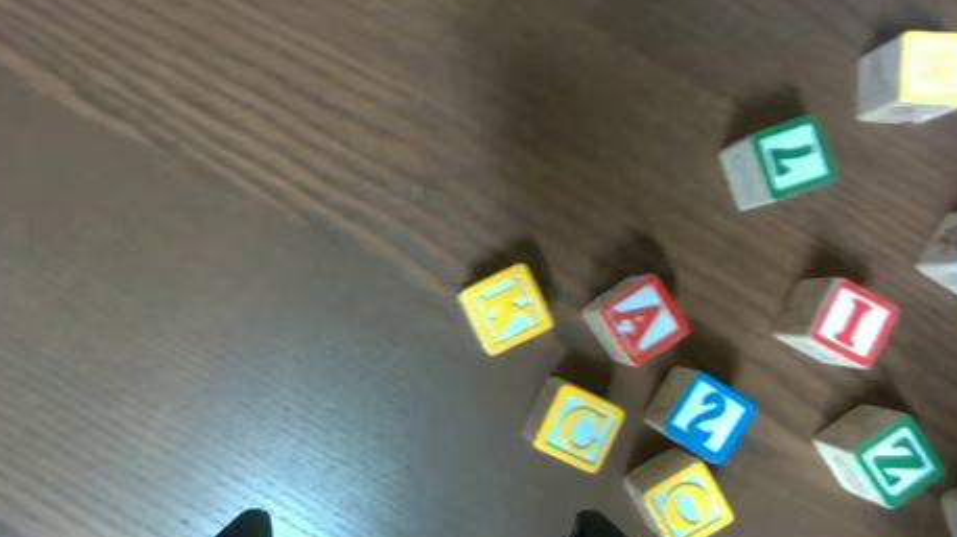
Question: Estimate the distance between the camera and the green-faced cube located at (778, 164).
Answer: 28.4 cm

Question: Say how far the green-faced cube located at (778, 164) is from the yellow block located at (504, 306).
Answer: 13.0 cm

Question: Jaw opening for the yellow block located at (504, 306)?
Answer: 3.1 cm

